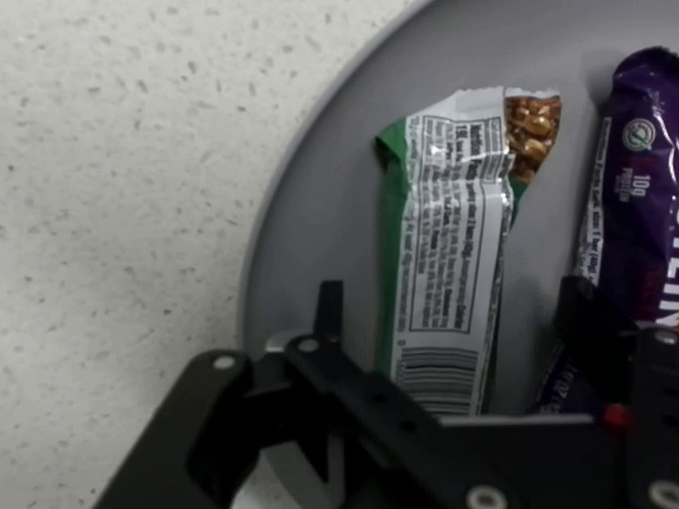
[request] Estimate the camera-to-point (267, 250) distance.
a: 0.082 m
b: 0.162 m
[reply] b
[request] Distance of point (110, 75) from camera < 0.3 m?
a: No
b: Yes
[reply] b
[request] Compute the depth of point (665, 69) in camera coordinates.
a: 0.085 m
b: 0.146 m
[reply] b
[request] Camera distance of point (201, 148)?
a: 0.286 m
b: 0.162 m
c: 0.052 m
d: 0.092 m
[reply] b
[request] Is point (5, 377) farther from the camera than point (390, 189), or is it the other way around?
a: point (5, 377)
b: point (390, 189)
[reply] a
